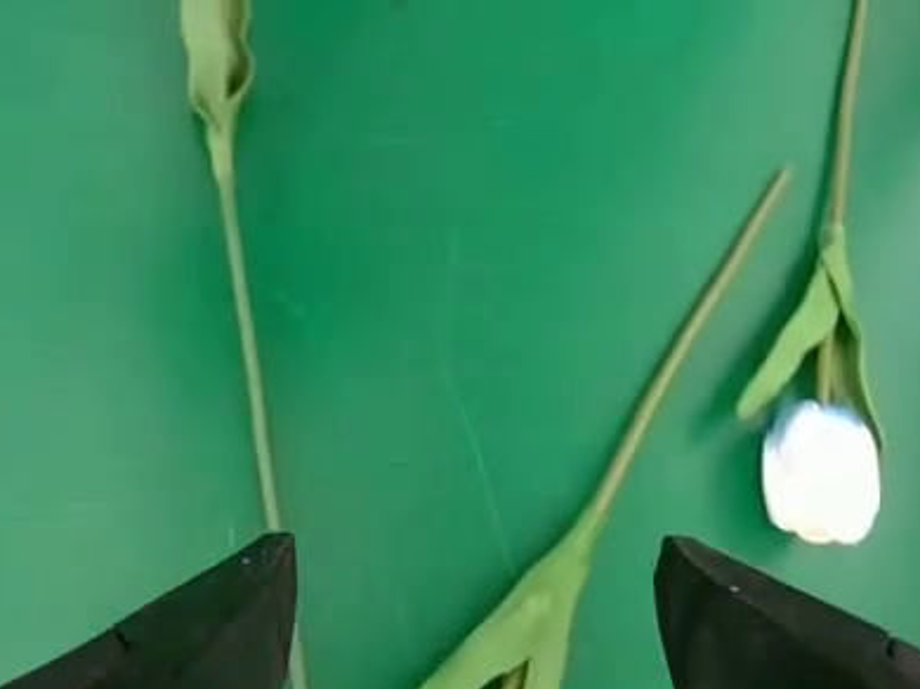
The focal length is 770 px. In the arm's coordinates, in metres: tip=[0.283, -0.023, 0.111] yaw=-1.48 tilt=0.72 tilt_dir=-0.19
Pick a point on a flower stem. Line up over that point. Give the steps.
Flower stem: at (857, 34)
Spot straight below the gripper: (349, 638)
Error right in the image ~ 0.234 m
Error up in the image ~ 0.280 m
Image right, in the arm's axes = (cos(yaw), sin(yaw)) = (cos(-1.48), sin(-1.48)) = (0.091, -0.996)
Image up, in the arm's axes = (-sin(yaw), cos(yaw)) = (0.996, 0.091)
Move = error right * image right + error up * image up = 0.234 * (0.091, -0.996) + 0.280 * (0.996, 0.091) = (0.300, -0.208) m
Target = tip + move = (0.283, -0.023) + (0.300, -0.208) = (0.583, -0.231) m
Distance to move = sqrt(0.300**2 + (-0.208)**2) = 0.365 m
Lined up before the move (within 0.02 m)? 0.365 >= 0.02, so no
